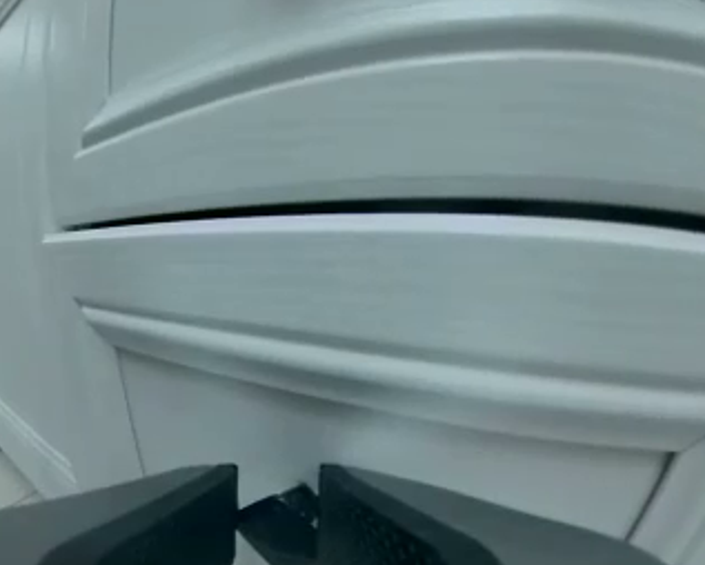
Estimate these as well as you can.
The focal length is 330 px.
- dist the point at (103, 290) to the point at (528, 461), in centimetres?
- About 14.8 cm
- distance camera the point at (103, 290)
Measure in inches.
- About 4.2 in
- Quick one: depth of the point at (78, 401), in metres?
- About 0.139 m
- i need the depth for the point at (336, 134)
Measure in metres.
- About 0.072 m
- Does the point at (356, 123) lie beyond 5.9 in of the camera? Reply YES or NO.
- NO
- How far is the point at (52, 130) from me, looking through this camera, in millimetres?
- About 109 mm
